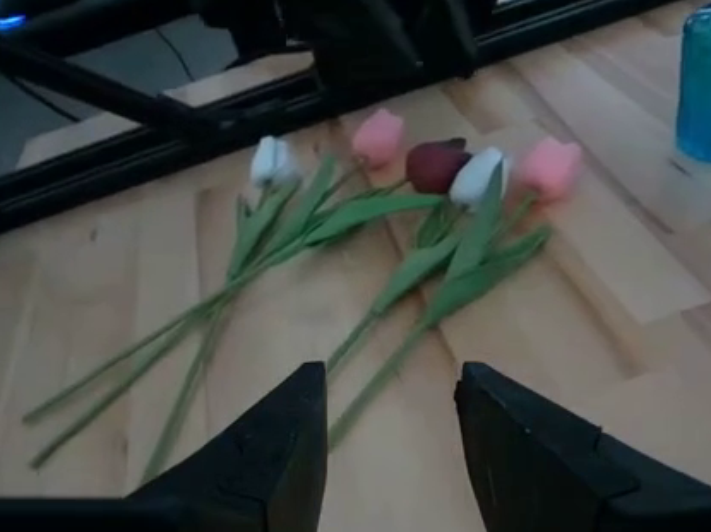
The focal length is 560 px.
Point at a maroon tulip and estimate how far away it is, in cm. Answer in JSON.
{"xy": [437, 159], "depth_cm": 36.7}
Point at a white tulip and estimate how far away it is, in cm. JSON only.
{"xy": [274, 166], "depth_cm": 41.7}
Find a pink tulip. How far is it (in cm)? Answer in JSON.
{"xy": [377, 139], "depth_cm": 41.2}
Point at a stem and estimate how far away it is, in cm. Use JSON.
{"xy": [388, 370], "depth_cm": 29.8}
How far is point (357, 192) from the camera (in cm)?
41.4
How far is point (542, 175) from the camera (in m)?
0.344
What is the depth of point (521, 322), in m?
0.299
